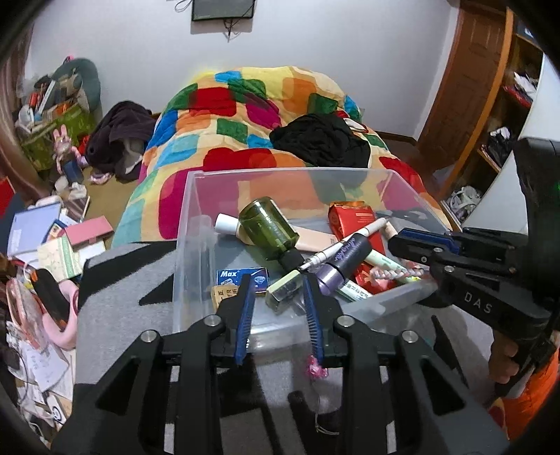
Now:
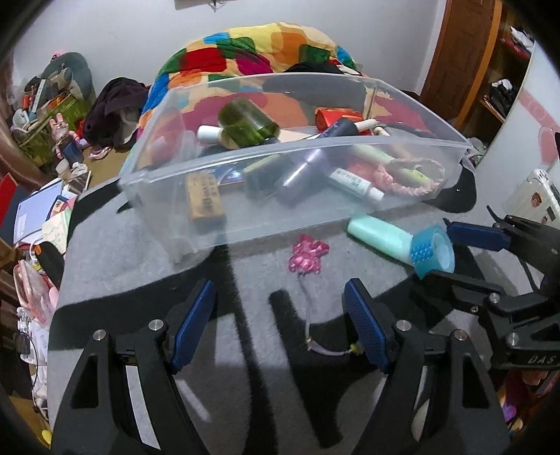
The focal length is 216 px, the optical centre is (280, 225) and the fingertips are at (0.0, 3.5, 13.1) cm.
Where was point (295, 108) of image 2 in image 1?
[309, 190]
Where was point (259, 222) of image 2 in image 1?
[279, 333]
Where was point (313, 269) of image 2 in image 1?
[321, 375]
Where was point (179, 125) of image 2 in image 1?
[196, 208]
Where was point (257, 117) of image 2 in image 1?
[279, 226]
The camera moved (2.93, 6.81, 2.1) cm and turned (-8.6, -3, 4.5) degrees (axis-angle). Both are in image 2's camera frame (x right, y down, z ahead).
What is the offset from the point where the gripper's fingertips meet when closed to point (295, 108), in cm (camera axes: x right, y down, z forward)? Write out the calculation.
Same point in image 1: (309, 190)
Lens distortion: too large to triangulate
Estimated depth ≈ 22.6 cm
Right of the camera ≈ 1.8 cm
Down from the camera ≈ -13.8 cm
From the fingertips = (right, down, depth) - fingertips = (1.8, -13.8, 22.6) - (0.0, 3.5, 13.1) = (1.8, -17.3, 9.5) cm
Between the fingers? no
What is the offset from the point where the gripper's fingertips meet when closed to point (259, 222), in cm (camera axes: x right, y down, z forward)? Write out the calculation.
Same point in image 1: (279, 333)
Lens distortion: too large to triangulate
Estimated depth ≈ 13.6 cm
Right of the camera = (x - centre x) * depth / focal length = (259 - 280) * 13.6 / 216 = -1.3 cm
Down from the camera = (y - centre y) * depth / focal length = (222 - 225) * 13.6 / 216 = -0.2 cm
From the fingertips = (right, down, depth) - fingertips = (-1.3, -0.2, 13.6) - (0.0, 3.5, 13.1) = (-1.3, -3.7, 0.5) cm
Between the fingers? no
